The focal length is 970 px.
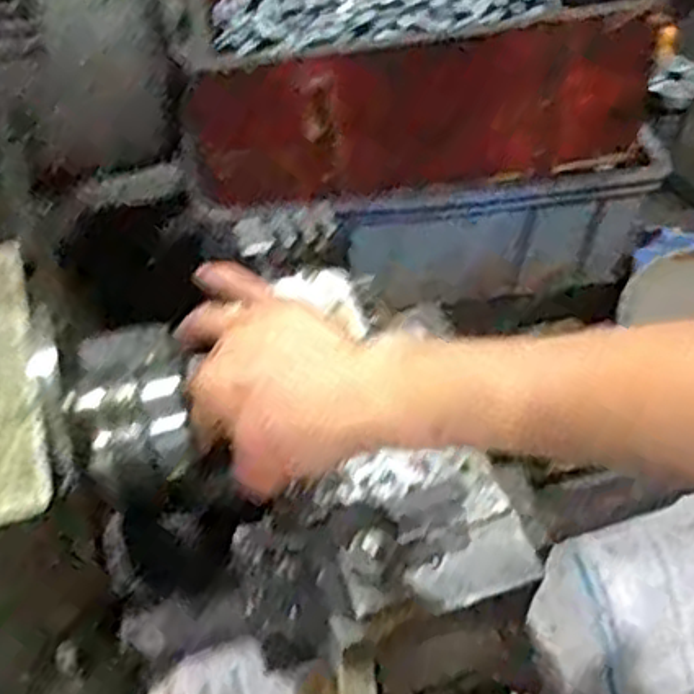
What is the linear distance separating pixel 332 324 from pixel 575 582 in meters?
0.250

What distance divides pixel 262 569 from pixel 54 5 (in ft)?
1.381

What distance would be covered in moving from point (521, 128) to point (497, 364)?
0.411 m

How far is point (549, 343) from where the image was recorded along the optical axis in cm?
40.8

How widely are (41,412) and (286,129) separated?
34.7cm

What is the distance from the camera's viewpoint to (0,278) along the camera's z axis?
487 millimetres

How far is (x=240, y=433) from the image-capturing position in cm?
45.6

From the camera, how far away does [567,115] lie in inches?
30.29

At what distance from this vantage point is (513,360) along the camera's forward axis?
1.347 ft

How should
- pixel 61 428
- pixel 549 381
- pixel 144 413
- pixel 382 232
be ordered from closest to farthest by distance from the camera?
1. pixel 549 381
2. pixel 61 428
3. pixel 144 413
4. pixel 382 232

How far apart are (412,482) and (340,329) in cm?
18.8

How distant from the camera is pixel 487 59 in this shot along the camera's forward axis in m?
0.720

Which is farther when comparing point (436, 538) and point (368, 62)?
point (368, 62)

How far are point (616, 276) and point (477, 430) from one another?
526 mm

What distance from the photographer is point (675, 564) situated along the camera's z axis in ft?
2.287

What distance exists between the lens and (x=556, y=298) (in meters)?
0.899

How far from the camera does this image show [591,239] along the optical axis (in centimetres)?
88.5

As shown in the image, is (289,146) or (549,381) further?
(289,146)

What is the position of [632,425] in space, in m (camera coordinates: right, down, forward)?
(0.113, 0.031, 0.382)

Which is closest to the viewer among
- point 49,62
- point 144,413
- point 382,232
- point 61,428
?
point 61,428

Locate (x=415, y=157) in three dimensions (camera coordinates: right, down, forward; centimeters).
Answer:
(5.5, -15.1, 76.3)

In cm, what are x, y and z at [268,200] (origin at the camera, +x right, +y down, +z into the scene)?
(-6.2, -11.6, 75.7)
